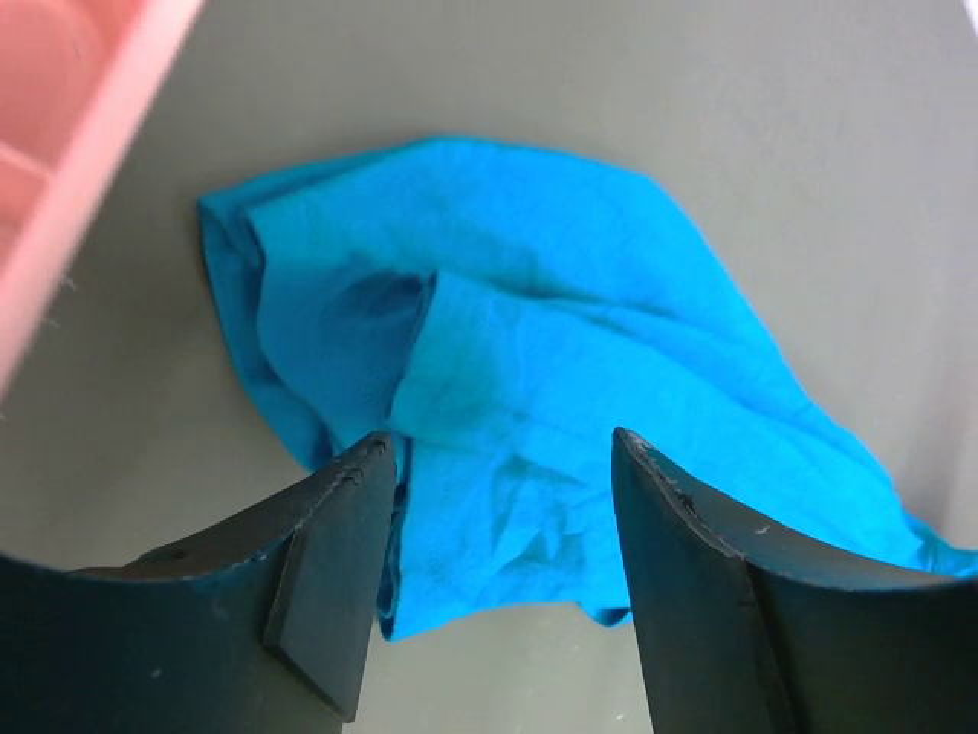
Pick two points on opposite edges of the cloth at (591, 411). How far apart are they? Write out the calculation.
True span: about 19.3 cm
Edge pixels: (555, 153), (621, 619)
Span in pixels = sqrt((621 - 555)^2 + (619 - 153)^2) = 471 px
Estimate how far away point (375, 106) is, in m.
0.18
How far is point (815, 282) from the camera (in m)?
0.35
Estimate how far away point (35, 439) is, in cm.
13.9
